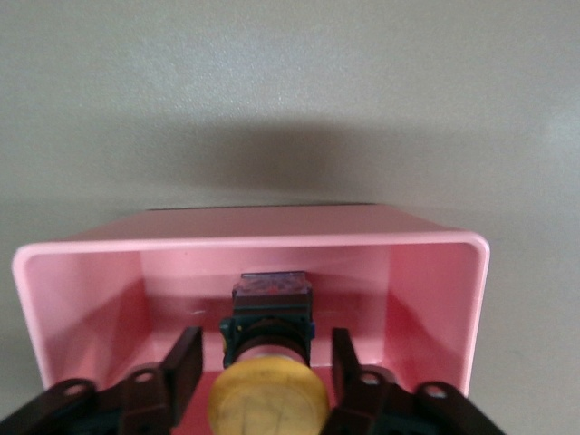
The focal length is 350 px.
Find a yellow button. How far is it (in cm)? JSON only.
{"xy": [268, 394], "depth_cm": 10.3}
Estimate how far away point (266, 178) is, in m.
0.170
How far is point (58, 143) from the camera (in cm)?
16.2
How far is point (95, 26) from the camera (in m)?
0.150
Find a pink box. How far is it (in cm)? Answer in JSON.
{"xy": [435, 273], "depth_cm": 13.8}
